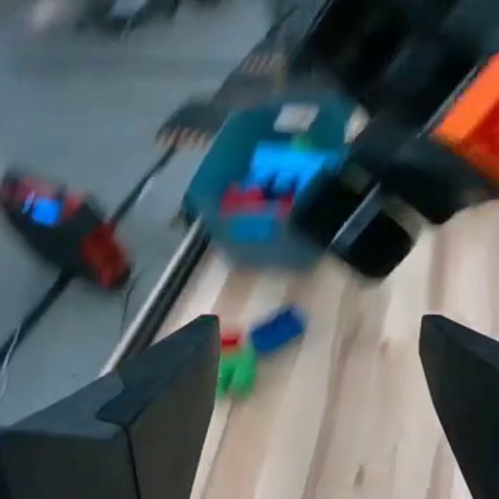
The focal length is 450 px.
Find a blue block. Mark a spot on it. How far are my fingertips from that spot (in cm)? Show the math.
Where the fingertips would meet: pixel (322, 332), depth ≈ 11.0 cm
Blue block: pixel (282, 327), depth ≈ 53.1 cm
Ahead = object depth - fingertip depth = 53.1 - 11.0 = 42.1 cm
Right of the fingertips ≈ -0.9 cm
Down from the fingertips ≈ 6.8 cm
Distance = √(ahead² + right² + down²) = √(42.1² + (-0.9)² + 6.8²) = 42.7 cm
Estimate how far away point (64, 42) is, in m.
4.123
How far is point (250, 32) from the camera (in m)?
3.642
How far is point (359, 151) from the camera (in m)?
0.202
